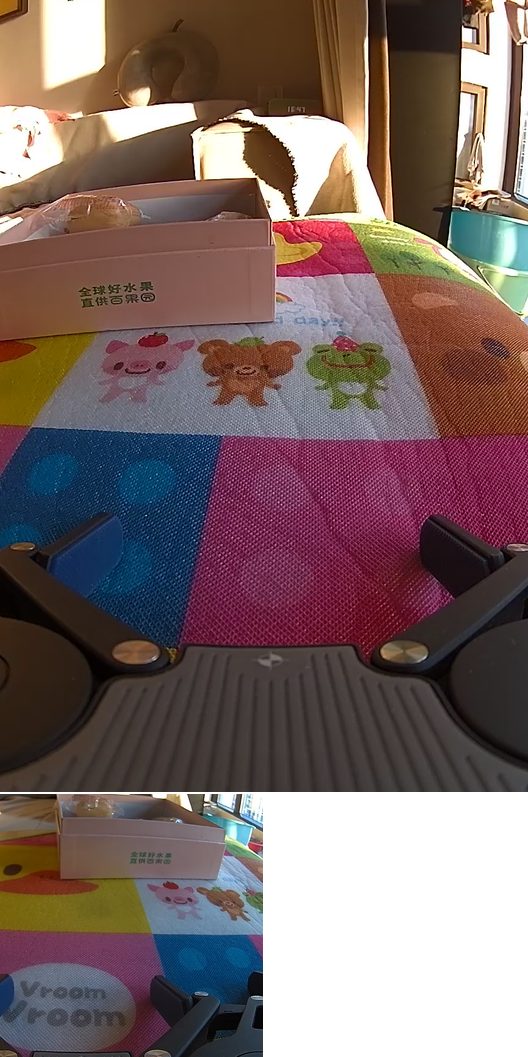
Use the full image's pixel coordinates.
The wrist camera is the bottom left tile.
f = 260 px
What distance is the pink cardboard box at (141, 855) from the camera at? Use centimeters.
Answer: 27.6 cm.
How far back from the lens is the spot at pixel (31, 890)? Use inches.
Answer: 9.7 in.
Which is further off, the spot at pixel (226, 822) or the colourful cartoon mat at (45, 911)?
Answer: The spot at pixel (226, 822).
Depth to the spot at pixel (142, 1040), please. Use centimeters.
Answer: 13.4 cm.
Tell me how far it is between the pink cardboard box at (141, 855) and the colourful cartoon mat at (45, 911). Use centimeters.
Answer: 12.0 cm.
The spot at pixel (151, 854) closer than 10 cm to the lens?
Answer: No.
